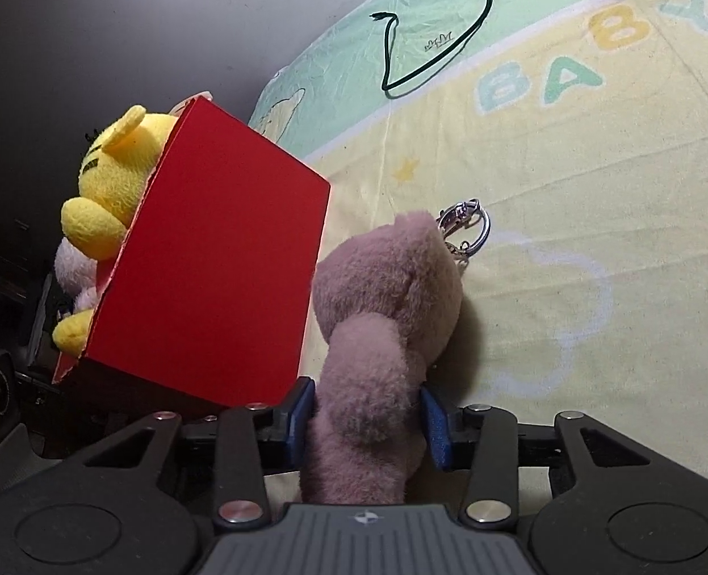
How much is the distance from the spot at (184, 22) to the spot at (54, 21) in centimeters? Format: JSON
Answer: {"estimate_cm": 31.2}
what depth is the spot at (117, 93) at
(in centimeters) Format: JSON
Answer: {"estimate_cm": 74.2}
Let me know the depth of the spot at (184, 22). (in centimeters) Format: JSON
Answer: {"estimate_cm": 58.0}
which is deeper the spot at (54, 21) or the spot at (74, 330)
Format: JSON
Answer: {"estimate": "spot at (54, 21)"}
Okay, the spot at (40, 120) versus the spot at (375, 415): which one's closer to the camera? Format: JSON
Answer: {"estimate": "spot at (375, 415)"}
